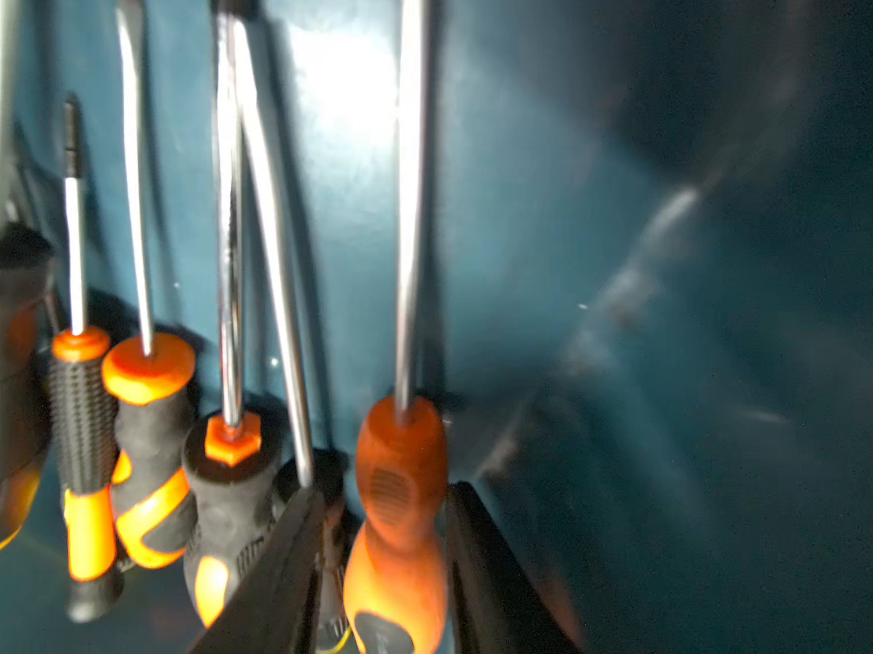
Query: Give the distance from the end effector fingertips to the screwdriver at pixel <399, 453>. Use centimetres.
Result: 1.9 centimeters
